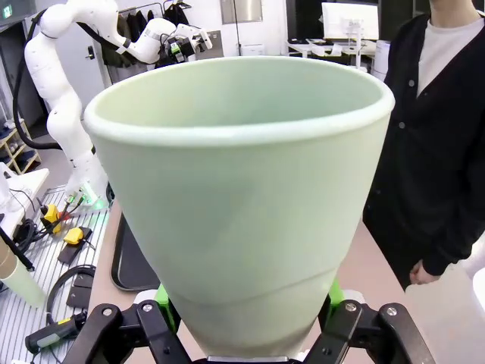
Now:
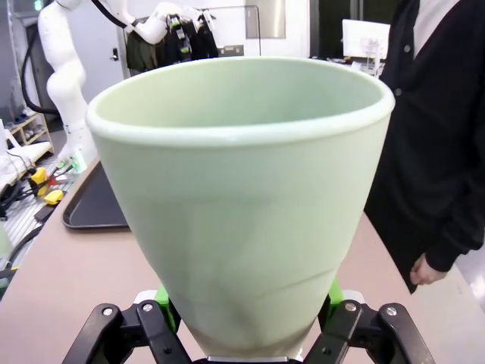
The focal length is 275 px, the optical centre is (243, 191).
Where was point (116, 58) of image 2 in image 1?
[92, 56]
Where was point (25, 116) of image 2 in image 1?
[7, 129]
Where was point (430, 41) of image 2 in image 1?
[436, 84]
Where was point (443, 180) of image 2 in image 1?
[439, 204]
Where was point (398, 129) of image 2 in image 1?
[400, 159]
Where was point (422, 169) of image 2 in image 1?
[421, 196]
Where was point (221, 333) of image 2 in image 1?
on the gripper
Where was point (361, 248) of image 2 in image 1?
[377, 281]
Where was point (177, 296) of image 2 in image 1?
on the gripper
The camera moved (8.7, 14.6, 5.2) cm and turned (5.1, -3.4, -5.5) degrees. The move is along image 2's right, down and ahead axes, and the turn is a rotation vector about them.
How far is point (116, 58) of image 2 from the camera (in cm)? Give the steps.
In image 1: (92, 56)
Lens distortion: too large to triangulate
Depth by eye ≈ 342.0 cm
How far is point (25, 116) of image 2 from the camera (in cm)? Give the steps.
In image 1: (7, 129)
Lens distortion: too large to triangulate
Depth by eye ≈ 253.7 cm
